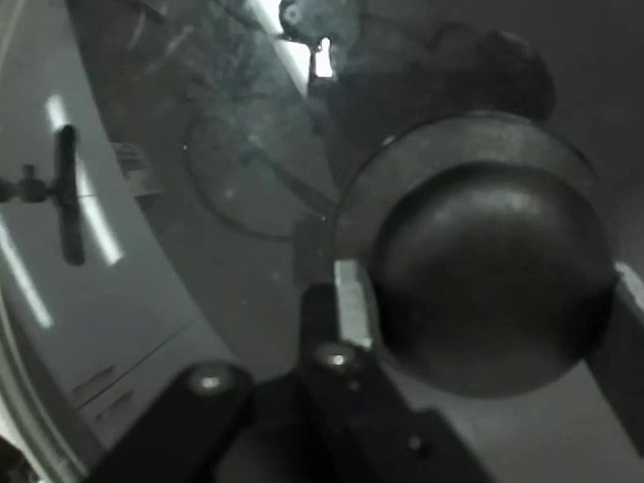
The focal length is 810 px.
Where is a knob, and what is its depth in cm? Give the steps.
Pixel: (494, 255)
Endpoints: (424, 125), (542, 386)
Span in pixels = sqrt((542 - 424)^2 + (386 - 125)^2) = 286 px
True span ≈ 5.9 cm
Distance = focal length * true span / span in pixels = 810 * 5.9 / 286 = 16.7 cm
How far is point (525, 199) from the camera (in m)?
0.157
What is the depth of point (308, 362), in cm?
12.6
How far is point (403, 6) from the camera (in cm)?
20.7
